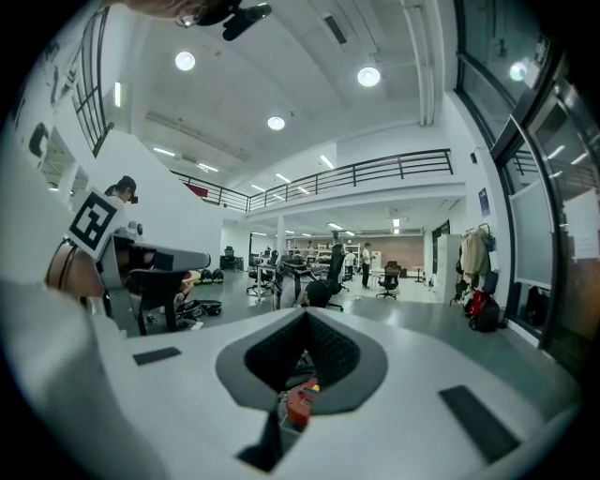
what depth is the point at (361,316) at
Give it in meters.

2.167 m

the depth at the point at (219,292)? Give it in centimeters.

299.4 cm

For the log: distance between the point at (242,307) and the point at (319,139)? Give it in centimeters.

552.7 cm

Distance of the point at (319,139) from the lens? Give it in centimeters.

446.1 cm

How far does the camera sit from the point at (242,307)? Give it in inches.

92.6 in

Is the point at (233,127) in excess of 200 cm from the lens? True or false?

True

